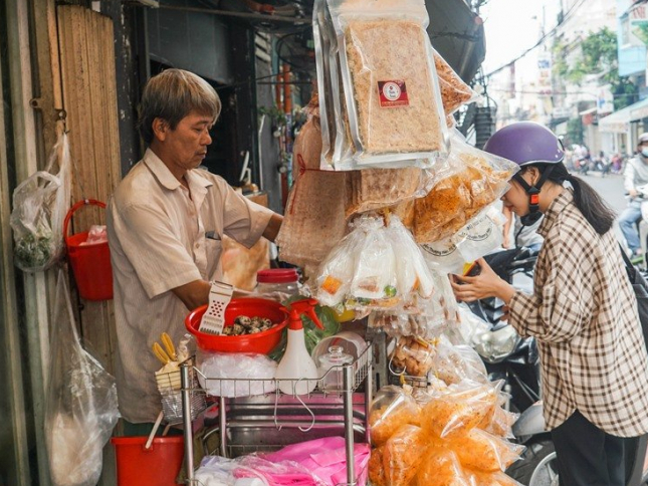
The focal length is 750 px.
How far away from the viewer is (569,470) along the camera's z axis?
9.31ft

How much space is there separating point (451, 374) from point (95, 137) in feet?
6.60

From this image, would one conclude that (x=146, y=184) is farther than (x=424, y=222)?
Yes

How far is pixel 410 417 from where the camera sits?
227cm

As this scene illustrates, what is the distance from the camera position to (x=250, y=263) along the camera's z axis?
6.41 meters

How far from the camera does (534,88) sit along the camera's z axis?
3072 inches

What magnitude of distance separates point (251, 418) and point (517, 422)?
1841 mm

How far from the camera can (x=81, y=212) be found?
343 cm

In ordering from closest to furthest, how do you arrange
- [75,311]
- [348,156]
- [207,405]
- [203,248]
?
[348,156], [207,405], [203,248], [75,311]

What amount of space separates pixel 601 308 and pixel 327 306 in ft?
3.66

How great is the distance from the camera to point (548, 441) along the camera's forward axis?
359cm

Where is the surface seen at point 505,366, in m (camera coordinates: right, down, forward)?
(1.01, 0.68, 4.13)

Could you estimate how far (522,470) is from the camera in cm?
365

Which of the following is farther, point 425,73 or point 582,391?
point 582,391

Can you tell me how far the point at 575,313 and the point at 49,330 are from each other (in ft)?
7.08

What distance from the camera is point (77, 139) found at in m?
3.41

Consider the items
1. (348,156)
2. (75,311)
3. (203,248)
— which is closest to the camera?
(348,156)

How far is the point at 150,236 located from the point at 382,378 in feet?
2.87

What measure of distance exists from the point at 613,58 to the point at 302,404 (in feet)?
134

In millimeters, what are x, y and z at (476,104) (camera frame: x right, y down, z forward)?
(2226, -2015, 10881)

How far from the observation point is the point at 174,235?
2531mm

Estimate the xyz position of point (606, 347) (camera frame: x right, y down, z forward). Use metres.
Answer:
(1.02, 0.38, 2.68)
